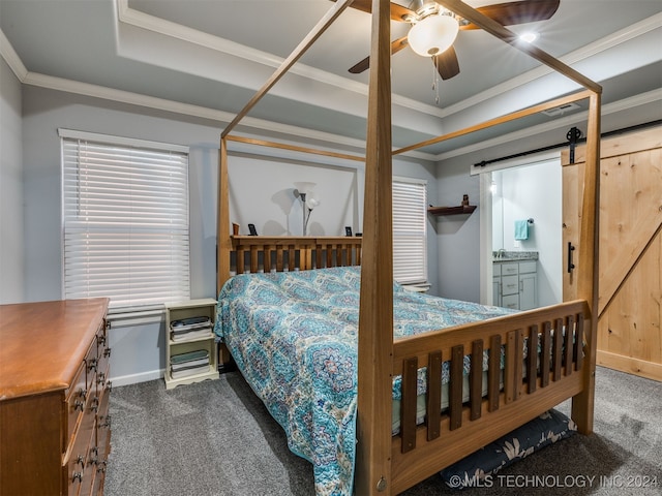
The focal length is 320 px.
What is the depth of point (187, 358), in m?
2.684
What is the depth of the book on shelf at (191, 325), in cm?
266.4
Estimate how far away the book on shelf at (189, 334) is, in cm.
264.2
